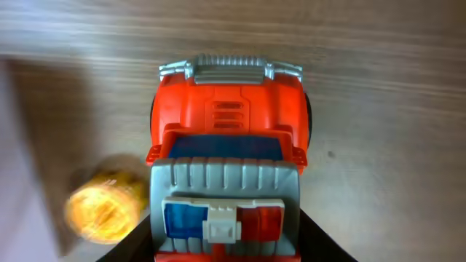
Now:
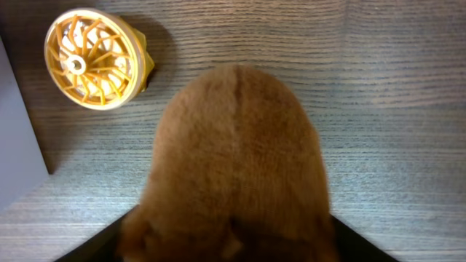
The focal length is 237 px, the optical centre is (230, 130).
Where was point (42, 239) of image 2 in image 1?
out of view
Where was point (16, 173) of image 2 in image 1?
out of view
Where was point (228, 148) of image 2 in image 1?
out of view
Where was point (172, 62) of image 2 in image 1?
hidden
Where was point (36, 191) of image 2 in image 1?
out of view
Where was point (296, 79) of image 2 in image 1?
hidden
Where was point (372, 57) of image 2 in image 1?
hidden
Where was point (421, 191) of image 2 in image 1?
out of view
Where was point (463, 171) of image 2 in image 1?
out of view
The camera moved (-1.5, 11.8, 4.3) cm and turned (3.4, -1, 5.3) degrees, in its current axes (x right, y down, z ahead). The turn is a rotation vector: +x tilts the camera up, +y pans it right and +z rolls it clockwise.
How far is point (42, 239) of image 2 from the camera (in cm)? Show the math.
Same point in image 1: out of view, so can't triangulate
Depth by eye: about 19.2 cm
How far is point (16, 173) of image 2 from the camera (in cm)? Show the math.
Same point in image 1: out of view, so can't triangulate
Depth by eye: about 14.7 cm
